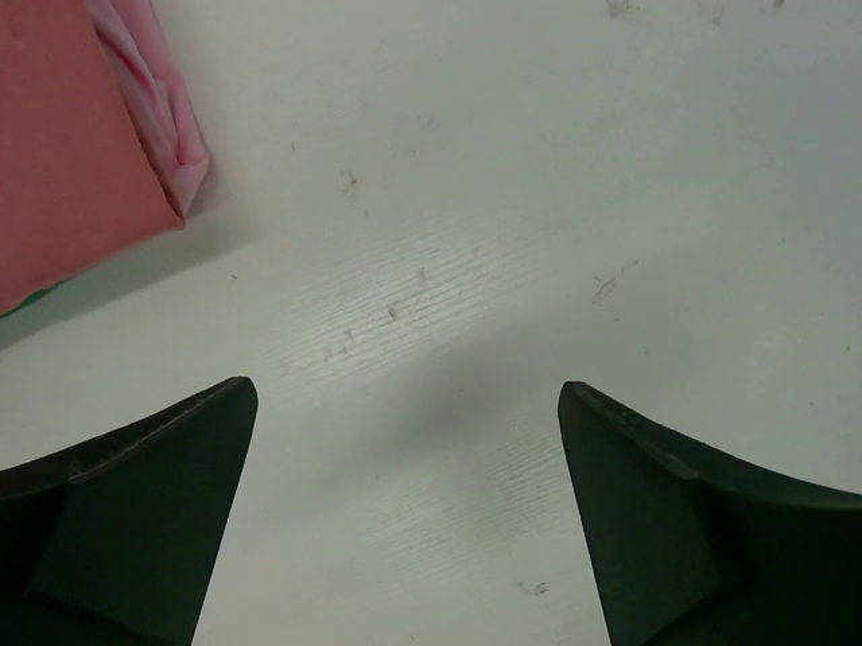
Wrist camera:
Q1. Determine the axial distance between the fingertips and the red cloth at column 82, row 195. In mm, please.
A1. It's 145mm.

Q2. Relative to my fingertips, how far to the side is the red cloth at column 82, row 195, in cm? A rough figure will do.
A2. Approximately 17cm to the left.

